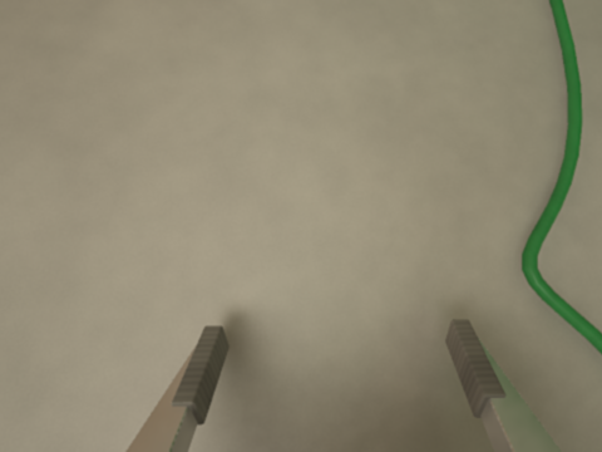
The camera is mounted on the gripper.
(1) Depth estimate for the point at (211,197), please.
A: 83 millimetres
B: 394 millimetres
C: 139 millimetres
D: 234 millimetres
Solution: C
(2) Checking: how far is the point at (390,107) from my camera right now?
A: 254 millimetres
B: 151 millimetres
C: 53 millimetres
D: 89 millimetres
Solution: B
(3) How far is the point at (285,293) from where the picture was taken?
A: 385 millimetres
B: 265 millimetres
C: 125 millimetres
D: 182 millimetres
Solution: C
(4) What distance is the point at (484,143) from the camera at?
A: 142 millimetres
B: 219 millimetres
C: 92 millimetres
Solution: A
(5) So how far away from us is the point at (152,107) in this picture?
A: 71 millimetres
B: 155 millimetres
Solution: B
